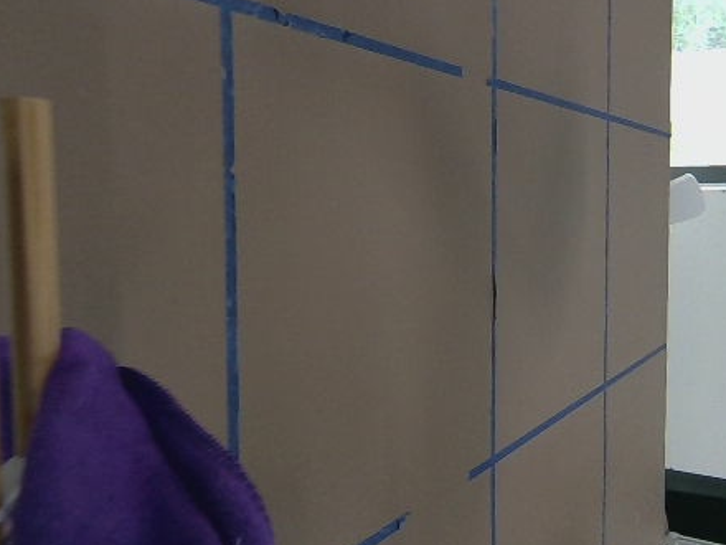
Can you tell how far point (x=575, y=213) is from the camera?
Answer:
Roughly 101.4 centimetres from the viewpoint.
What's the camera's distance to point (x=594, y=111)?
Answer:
I'd say 107.0 centimetres.
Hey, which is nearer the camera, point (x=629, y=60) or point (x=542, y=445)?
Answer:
Point (x=542, y=445) is nearer.
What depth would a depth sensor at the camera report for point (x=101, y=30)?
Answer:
Its depth is about 38.9 centimetres.
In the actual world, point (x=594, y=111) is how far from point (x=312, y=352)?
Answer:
Around 69.1 centimetres.
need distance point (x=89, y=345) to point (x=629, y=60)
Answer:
Straight line: 112.8 centimetres.
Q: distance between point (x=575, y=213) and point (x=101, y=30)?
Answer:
Roughly 75.1 centimetres.
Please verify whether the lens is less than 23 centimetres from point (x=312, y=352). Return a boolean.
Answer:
False
